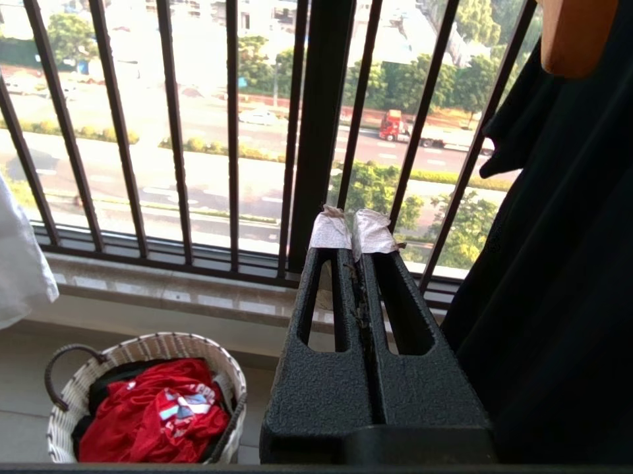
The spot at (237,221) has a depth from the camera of 1120 millimeters.
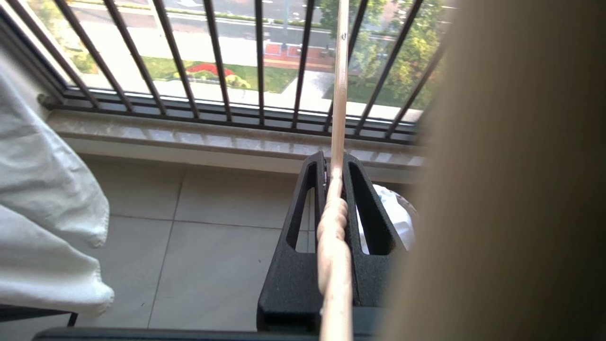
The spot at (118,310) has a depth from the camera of 1130 millimeters.
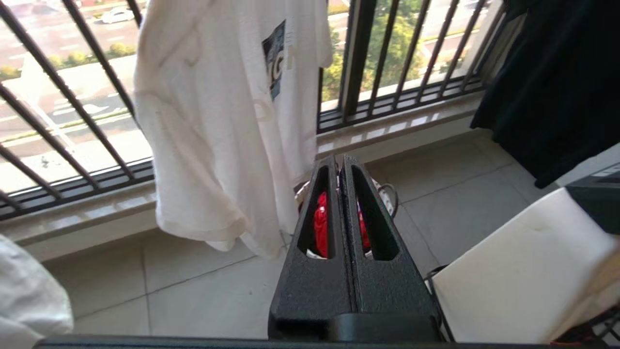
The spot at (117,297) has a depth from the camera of 1232 millimeters.
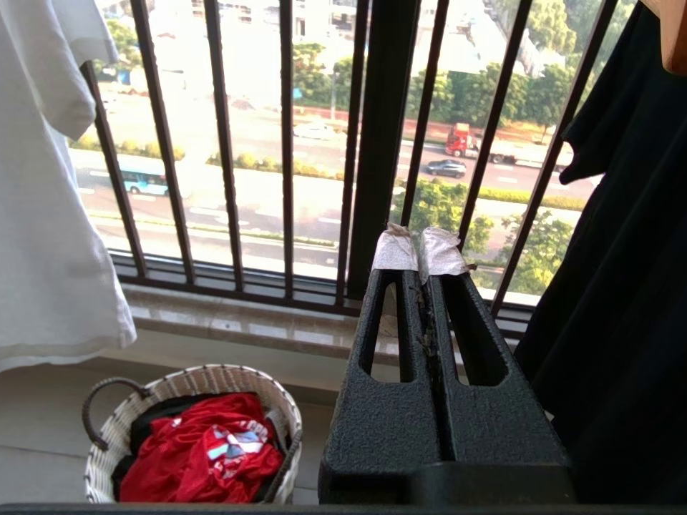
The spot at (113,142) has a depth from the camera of 1054 millimeters.
